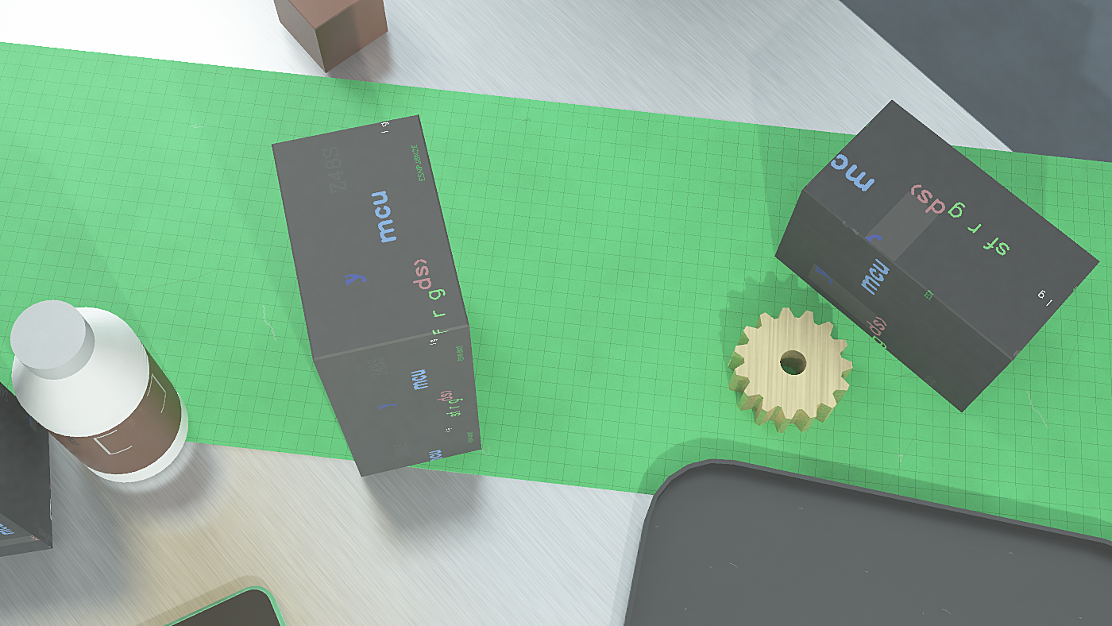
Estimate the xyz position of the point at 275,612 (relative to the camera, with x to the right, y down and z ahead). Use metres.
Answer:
(-0.130, 0.139, 0.636)

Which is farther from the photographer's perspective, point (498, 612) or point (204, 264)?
point (204, 264)

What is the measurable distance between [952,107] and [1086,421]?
18.6cm

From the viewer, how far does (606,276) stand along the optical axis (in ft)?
2.33

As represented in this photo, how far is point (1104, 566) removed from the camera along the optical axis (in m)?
0.66

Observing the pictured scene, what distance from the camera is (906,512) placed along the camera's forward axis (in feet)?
2.18

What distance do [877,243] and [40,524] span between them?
41.0 cm

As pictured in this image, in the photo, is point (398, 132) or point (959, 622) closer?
point (398, 132)

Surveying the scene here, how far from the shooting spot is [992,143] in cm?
74.6

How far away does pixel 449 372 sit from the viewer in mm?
561

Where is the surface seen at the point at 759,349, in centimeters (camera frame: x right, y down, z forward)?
(10.0, 1.8, 67.2)

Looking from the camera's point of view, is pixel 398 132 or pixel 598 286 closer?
pixel 398 132

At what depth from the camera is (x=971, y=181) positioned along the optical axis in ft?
2.13

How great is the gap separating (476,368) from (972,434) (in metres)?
0.25

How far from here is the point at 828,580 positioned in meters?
0.65

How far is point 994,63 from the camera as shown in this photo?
3.502ft

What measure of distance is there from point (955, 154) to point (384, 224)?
28.6cm

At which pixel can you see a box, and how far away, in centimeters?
(380, 292), 52.3 centimeters
